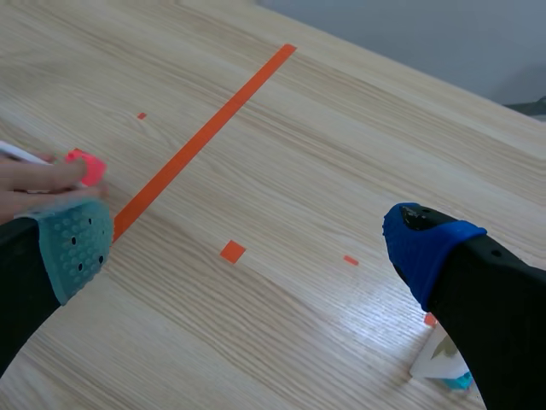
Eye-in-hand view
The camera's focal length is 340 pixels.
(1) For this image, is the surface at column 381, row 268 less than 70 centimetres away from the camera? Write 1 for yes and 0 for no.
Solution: 1
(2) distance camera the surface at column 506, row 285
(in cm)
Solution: 6.7 centimetres
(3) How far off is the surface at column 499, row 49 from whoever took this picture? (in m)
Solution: 1.164 metres
